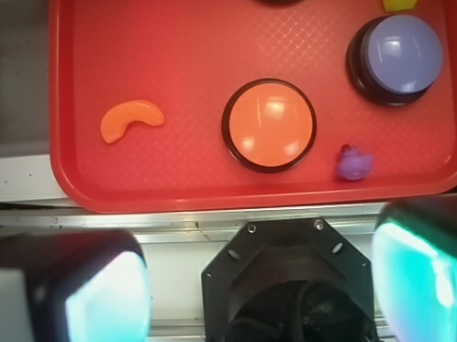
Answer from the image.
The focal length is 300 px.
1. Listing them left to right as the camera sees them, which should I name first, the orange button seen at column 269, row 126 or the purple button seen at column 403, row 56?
The orange button.
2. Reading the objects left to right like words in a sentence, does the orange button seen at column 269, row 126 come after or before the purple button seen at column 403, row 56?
Before.
